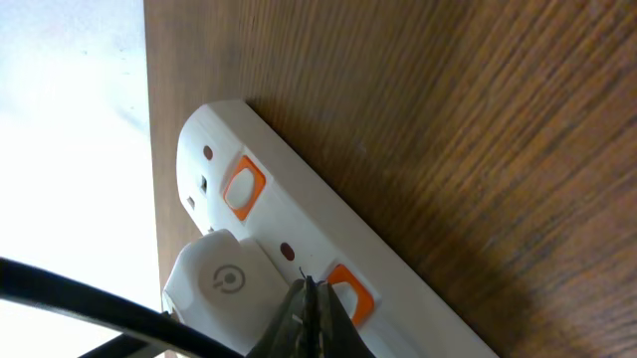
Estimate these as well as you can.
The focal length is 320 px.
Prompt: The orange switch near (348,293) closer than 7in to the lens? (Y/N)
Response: Y.

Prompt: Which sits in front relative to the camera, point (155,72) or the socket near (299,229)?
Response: socket near (299,229)

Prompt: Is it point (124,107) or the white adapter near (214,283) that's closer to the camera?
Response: white adapter near (214,283)

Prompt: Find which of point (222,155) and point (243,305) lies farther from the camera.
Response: point (222,155)

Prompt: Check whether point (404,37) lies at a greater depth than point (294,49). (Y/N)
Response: N.

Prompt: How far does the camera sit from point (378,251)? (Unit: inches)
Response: 4.0

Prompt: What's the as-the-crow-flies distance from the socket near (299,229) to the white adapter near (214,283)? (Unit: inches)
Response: 1.2

